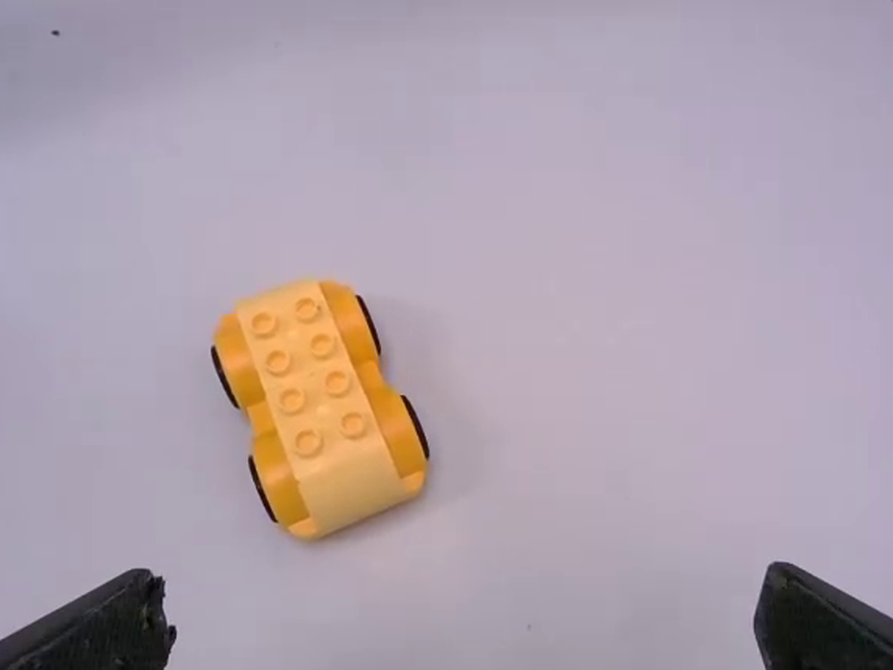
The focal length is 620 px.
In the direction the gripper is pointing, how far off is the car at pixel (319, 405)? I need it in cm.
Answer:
Close to 11.0 centimetres.
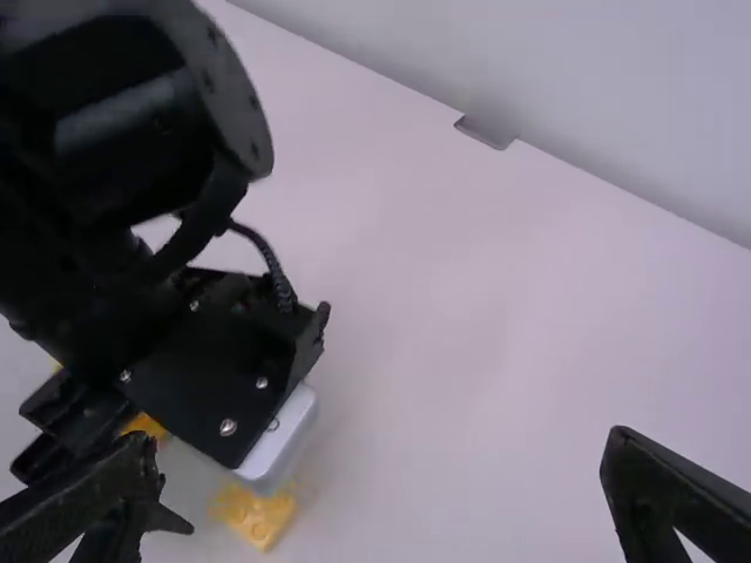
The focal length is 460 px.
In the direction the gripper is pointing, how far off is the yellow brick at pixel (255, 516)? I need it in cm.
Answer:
Close to 11.7 centimetres.
